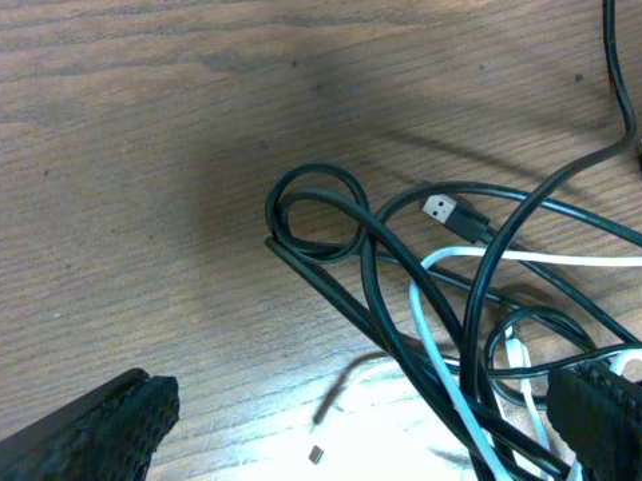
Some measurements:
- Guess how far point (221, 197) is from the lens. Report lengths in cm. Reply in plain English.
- Roughly 20.4 centimetres.
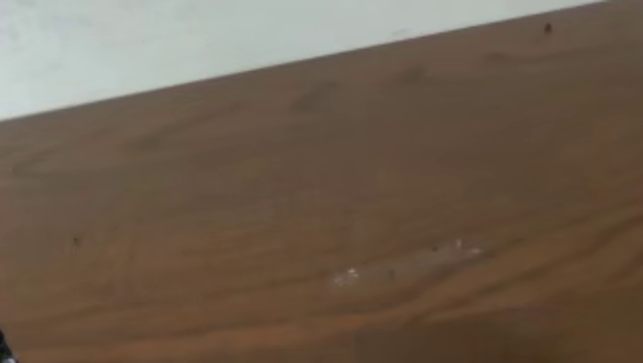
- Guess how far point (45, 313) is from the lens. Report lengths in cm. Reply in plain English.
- Roughly 38.4 centimetres.
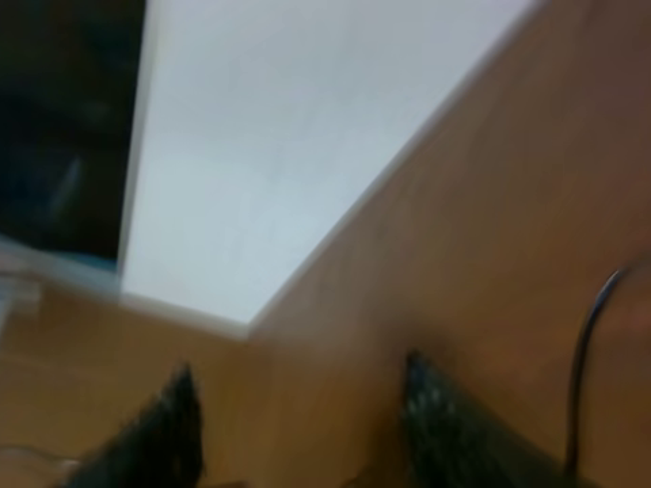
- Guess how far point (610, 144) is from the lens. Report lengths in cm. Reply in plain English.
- Roughly 31.1 centimetres.
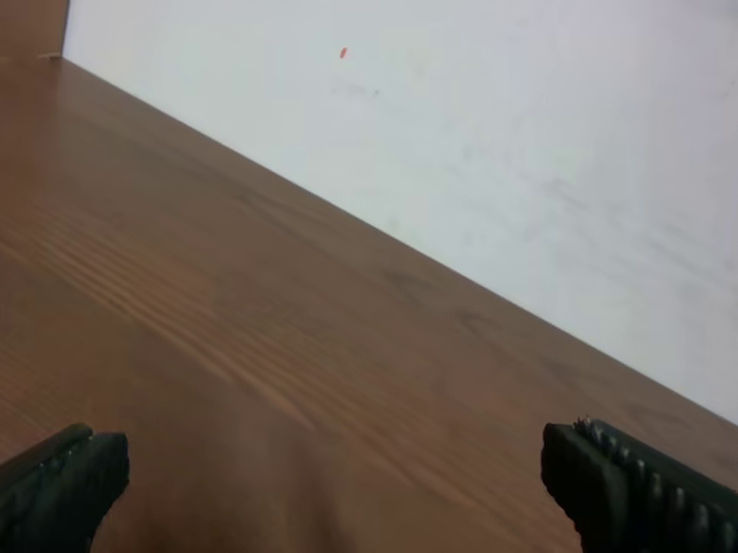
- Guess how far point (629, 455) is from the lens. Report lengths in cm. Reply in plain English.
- Roughly 8.2 centimetres.
